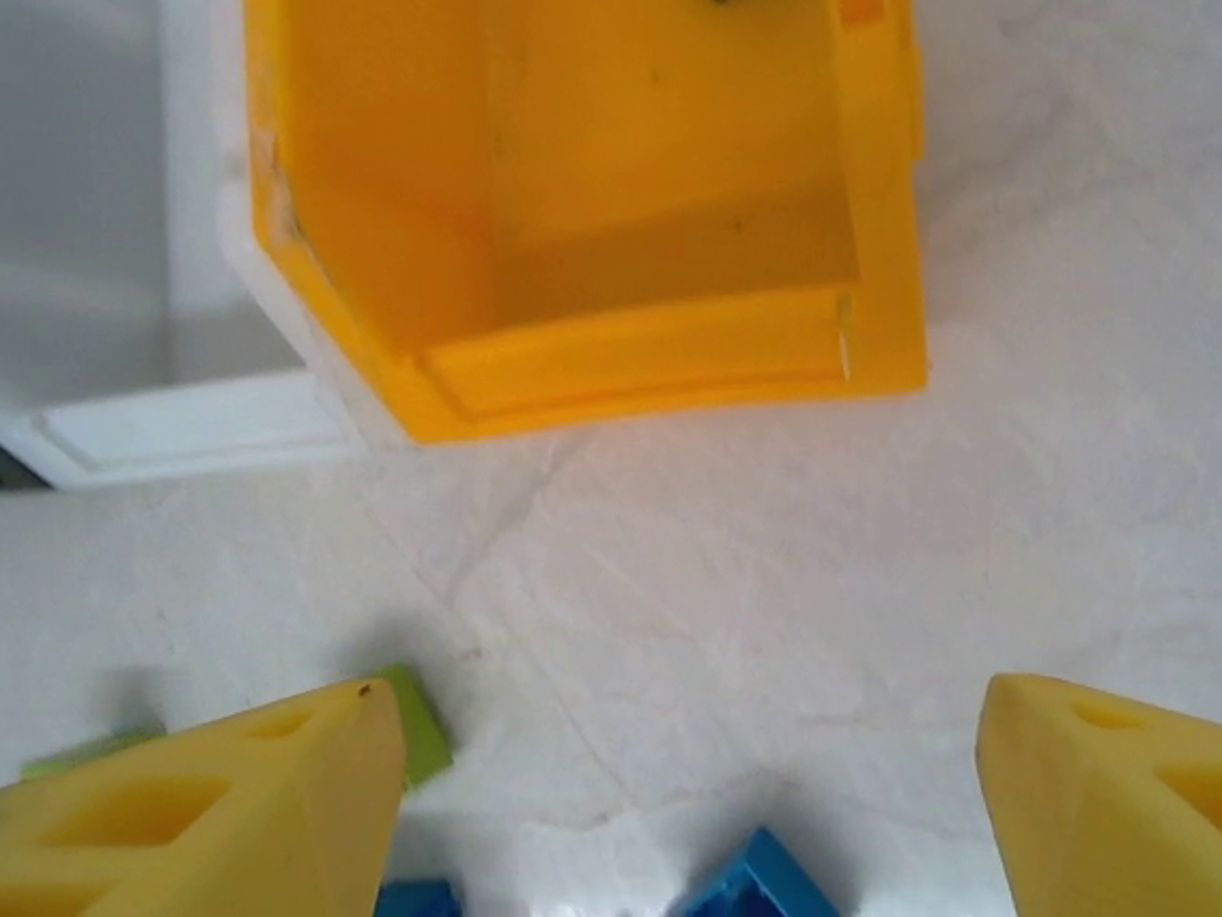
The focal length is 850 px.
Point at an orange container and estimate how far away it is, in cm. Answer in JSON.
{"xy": [566, 190], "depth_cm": 22.4}
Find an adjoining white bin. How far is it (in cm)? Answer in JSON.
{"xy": [140, 362], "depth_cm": 24.9}
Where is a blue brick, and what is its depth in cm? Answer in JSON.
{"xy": [762, 883], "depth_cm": 18.2}
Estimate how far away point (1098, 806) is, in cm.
6.8
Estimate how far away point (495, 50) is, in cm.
23.0
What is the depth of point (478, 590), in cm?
23.2
